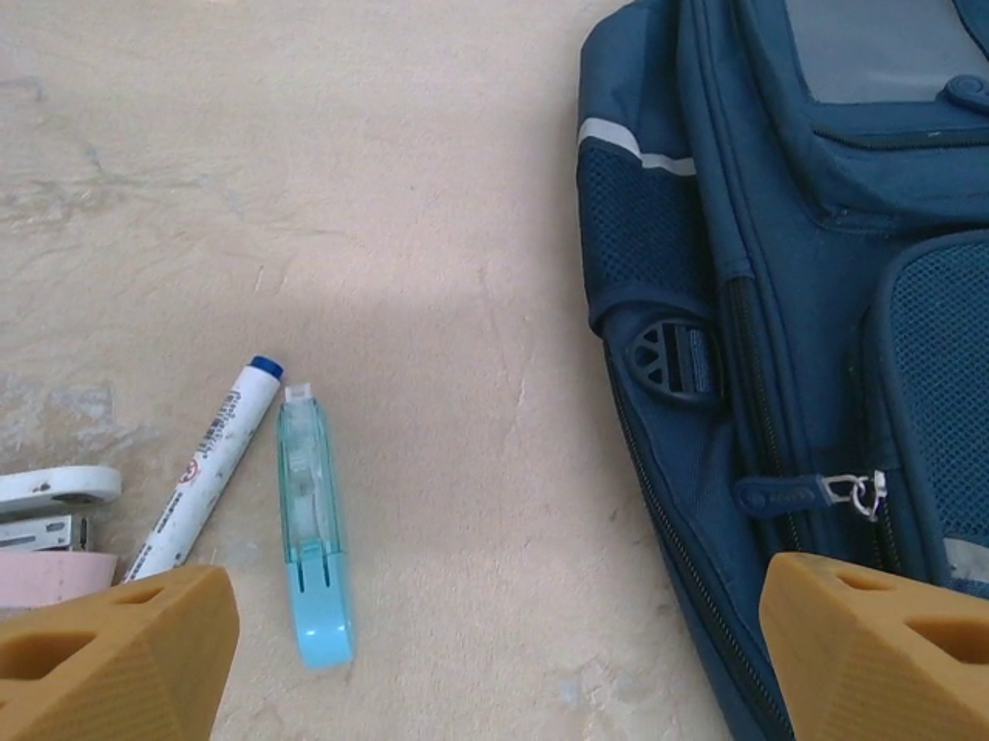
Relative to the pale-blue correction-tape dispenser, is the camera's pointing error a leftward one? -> no
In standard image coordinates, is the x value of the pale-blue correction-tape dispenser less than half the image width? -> yes
